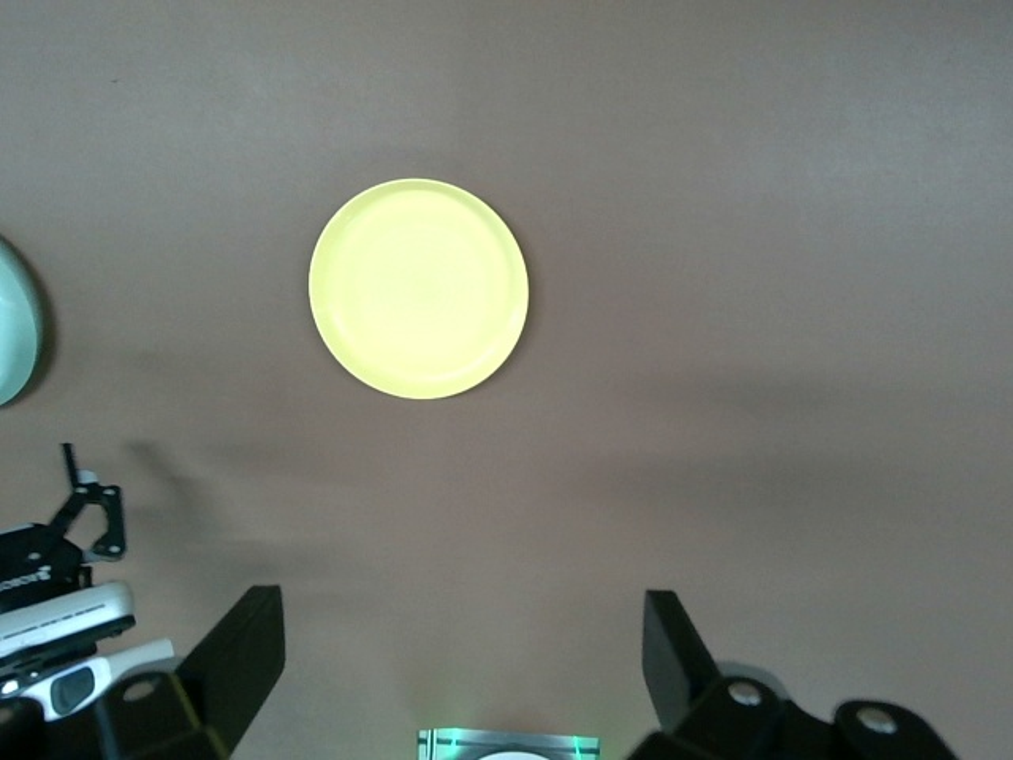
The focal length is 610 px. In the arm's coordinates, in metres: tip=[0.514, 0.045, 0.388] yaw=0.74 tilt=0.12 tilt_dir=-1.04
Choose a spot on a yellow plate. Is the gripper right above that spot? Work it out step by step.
Yellow plate: pixel (417, 268)
Where the gripper would land: (503, 352)
Offset right in the image ~ -0.074 m
Offset up in the image ~ 0.072 m
Image right, in the arm's axes = (cos(yaw), sin(yaw)) = (cos(0.74), sin(0.74)) = (0.738, 0.674)
Image up, in the arm's axes = (-sin(yaw), cos(yaw)) = (-0.674, 0.738)
Move = offset right * image right + offset up * image up = -0.074 * (0.738, 0.674) + 0.072 * (-0.674, 0.738) = (-0.103, 0.003) m
Target = tip + move = (0.514, 0.045) + (-0.103, 0.003) = (0.411, 0.048) m
Length of the move = sqrt((-0.103)**2 + 0.003**2) = 0.103 m
Lined up (within 0.02 m)? 0.103 >= 0.02, so no
